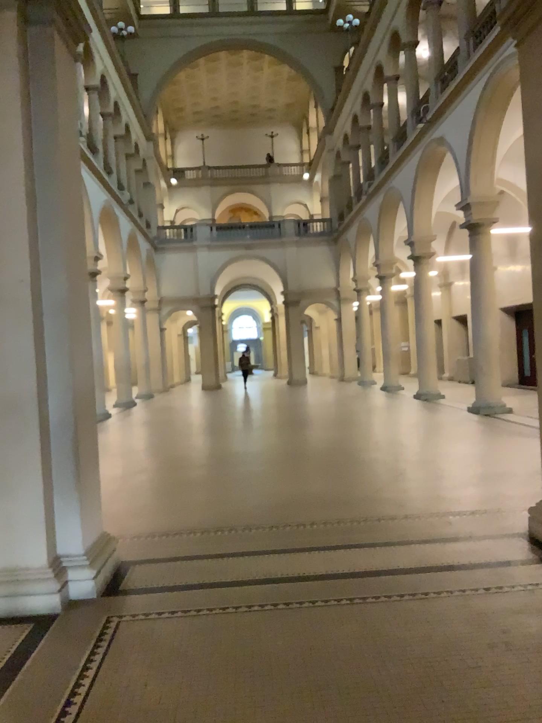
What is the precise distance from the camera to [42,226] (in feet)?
13.3

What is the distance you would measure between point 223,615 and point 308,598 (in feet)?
1.80

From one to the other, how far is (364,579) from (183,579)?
125 cm

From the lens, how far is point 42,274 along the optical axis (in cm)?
405

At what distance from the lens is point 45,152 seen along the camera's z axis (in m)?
4.07

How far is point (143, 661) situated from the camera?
3137 millimetres

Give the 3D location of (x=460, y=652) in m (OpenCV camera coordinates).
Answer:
(0.97, 1.52, 3.07)

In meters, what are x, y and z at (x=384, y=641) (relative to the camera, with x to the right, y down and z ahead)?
(0.61, 1.53, 3.21)

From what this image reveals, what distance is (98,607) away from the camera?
12.6ft

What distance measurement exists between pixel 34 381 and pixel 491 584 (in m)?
3.27

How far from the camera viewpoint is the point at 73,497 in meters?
4.25

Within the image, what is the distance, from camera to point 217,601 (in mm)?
3824

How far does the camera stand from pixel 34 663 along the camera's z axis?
3.15 meters

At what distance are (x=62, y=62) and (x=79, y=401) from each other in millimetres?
2383

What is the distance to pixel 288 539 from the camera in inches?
196

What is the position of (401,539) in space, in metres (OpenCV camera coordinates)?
(1.06, 1.50, 4.89)
